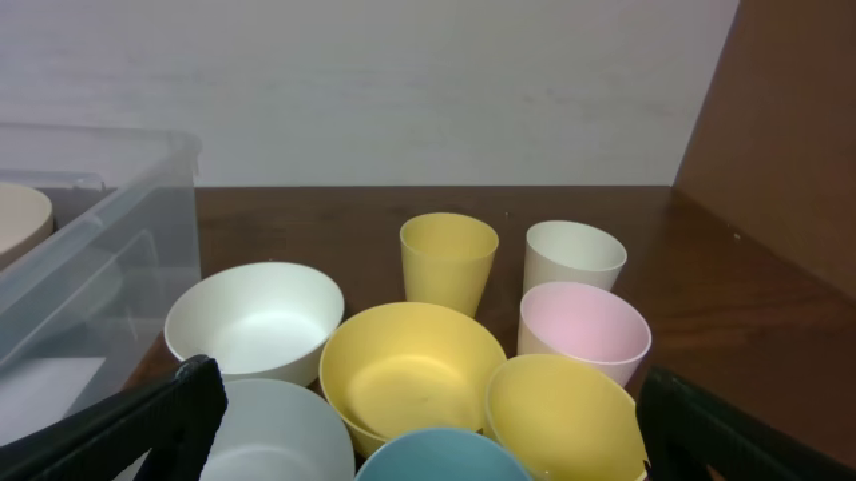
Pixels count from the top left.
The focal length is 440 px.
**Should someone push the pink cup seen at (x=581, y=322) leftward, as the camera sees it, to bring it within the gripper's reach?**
Yes.

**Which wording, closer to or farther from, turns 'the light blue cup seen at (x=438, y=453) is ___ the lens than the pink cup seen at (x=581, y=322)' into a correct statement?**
Closer to.

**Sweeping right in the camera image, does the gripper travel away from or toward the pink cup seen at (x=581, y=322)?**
Toward.

